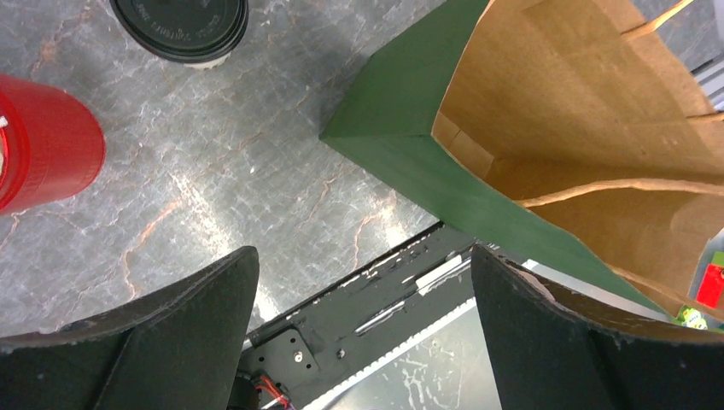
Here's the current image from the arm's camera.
<question>Depth estimate for point (107, 200), please.
[1] 0.722 metres
[2] 1.466 metres
[3] 0.356 metres</question>
<answer>3</answer>
<question>What's the distance from my viewpoint to the bag located at (393, 102)?
[1] 0.928 metres
[2] 0.455 metres
[3] 1.892 metres
[4] 0.223 metres</question>
<answer>4</answer>
<question>Could you check which is nearer to the camera, the table located at (213, 188) or the red cup located at (42, 141)?
[1] the table
[2] the red cup</question>
<answer>2</answer>
<question>i need the depth for point (533, 136)
[1] 0.076 metres
[2] 0.765 metres
[3] 0.164 metres
[4] 0.354 metres</question>
<answer>4</answer>
<question>I need to know which of point (138, 109) and the takeout coffee located at (181, 30) is farther from the camera.
[1] point (138, 109)
[2] the takeout coffee located at (181, 30)</question>
<answer>1</answer>
